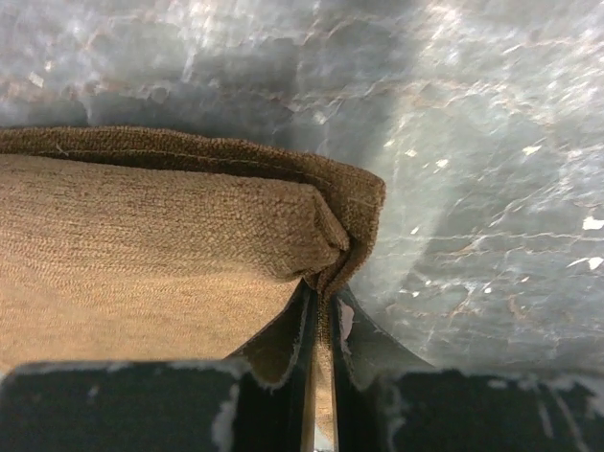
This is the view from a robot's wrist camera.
What direction, left or right, puts the gripper in line with the plain brown soft-cloth napkin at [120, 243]? Answer in a sentence.
Answer: Pretty sure it's left.
